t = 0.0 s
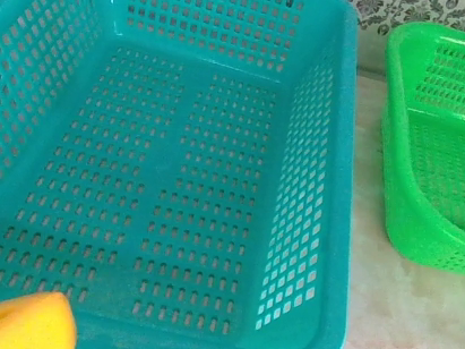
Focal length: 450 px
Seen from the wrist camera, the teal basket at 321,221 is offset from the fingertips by 0.017 m to the right.
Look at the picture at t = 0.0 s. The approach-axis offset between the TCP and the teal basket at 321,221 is 0.163 m.
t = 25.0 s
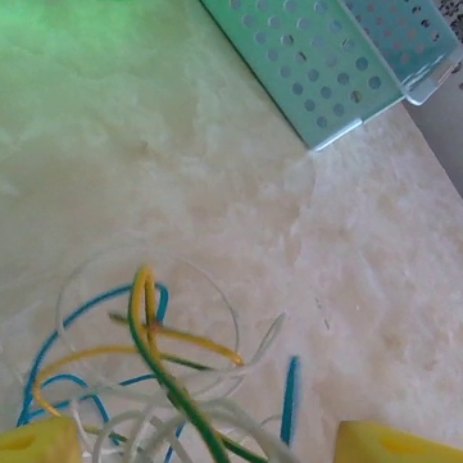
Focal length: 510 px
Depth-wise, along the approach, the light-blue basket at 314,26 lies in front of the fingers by 0.296 m.
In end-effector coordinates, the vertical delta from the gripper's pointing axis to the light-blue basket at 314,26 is 0.066 m up.
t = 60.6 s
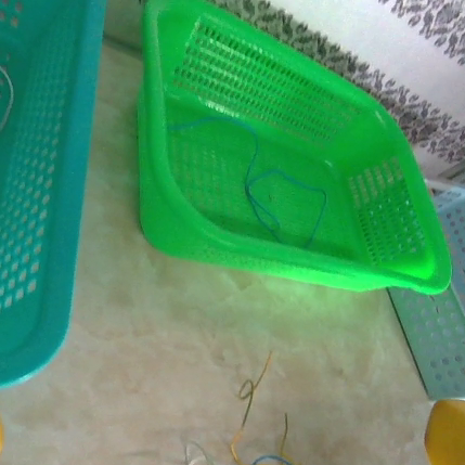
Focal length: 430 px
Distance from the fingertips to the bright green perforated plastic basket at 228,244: 0.205 m.
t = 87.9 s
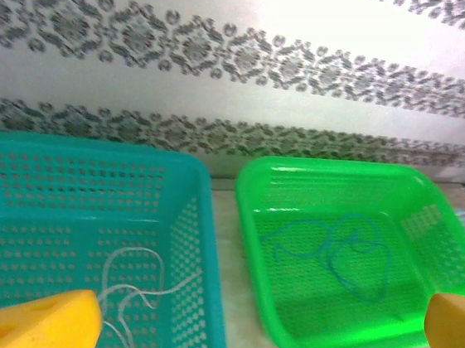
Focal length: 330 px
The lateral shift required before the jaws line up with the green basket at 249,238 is 0.013 m to the left.
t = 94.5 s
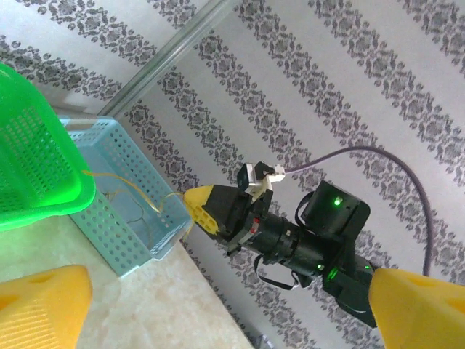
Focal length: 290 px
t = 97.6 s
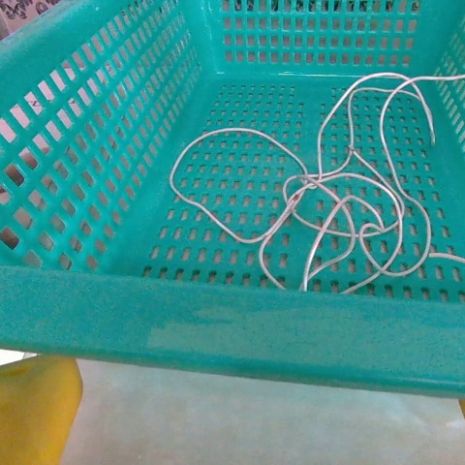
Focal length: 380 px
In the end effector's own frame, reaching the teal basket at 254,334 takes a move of 0.003 m to the left, 0.028 m up and 0.018 m back.
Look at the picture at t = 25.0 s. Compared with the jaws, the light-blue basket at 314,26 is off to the right.
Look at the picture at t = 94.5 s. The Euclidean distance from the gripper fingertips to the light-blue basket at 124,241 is 0.404 m.
